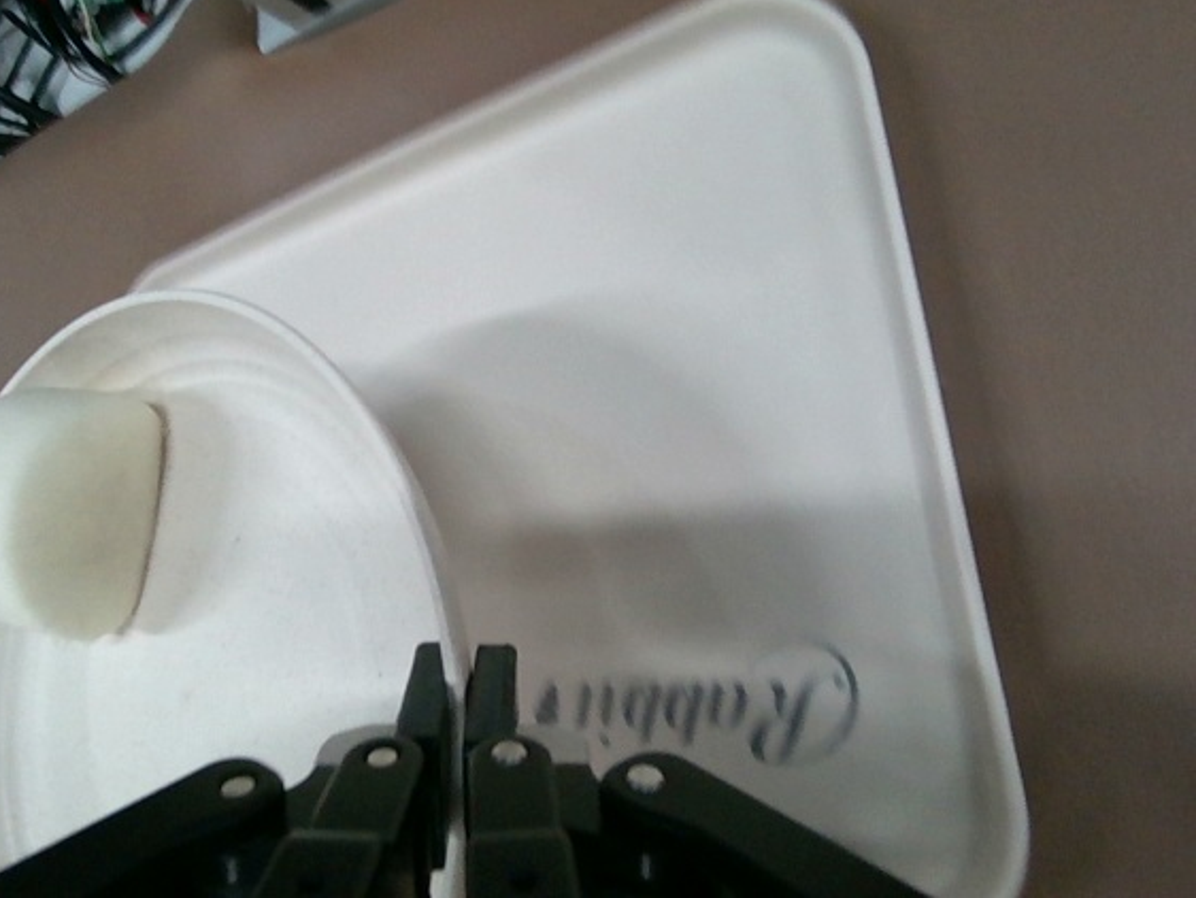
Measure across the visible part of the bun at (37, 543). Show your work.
Actual span ≈ 5.8 cm
Opposite edges: (24, 626), (63, 391)
Apparent span = √((63 - 24)² + (626 - 391)²) = 238 px
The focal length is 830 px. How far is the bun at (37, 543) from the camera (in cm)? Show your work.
Depth = focal length × actual span / apparent span = 830 × 5.8 / 238 = 20.2 cm
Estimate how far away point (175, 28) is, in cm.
37.7
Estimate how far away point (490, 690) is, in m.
0.140
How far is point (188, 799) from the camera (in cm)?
10.7
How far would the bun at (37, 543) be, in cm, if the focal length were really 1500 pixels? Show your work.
Depth = focal length × actual span / apparent span = 1500 × 5.8 / 238 = 36.6 cm
